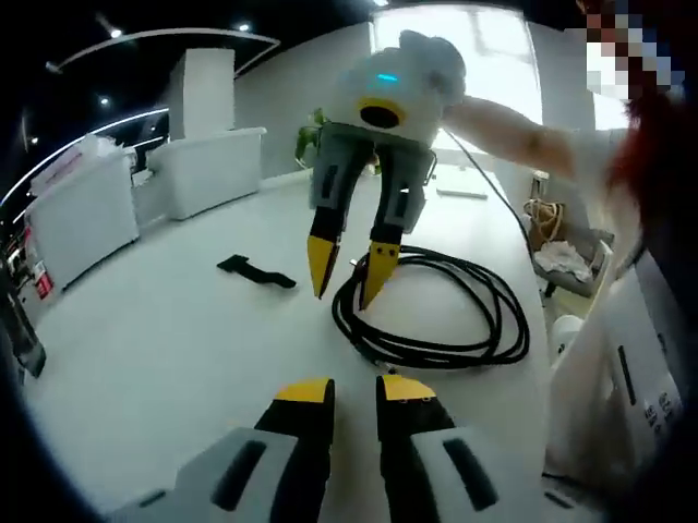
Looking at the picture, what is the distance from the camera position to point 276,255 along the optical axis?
0.296m

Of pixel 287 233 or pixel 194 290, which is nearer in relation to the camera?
pixel 194 290

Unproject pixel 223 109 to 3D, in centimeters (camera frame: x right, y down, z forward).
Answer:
(-166.9, -196.1, 201.2)

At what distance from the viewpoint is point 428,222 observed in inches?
15.26

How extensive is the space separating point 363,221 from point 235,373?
31.9 cm

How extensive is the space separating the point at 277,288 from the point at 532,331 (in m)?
0.251

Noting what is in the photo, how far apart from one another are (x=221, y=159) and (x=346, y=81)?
670mm

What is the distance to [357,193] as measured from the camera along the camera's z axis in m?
0.614

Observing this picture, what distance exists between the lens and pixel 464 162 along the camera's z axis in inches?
74.52

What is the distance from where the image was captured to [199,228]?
45.0 centimetres

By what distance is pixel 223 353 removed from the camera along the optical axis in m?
0.150

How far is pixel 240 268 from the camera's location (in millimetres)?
265

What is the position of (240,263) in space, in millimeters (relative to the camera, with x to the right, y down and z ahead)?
(-153, -4, 277)

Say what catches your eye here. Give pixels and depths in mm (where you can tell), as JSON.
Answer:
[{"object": "black Velcro strap", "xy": [256, 271], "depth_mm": 255}, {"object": "black data cable", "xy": [436, 321]}, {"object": "white desktop", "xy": [164, 338]}]

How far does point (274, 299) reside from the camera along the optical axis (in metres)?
0.212

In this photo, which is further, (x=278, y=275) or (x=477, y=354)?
(x=278, y=275)

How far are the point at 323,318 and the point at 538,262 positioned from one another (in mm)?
1114

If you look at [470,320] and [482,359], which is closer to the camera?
[482,359]
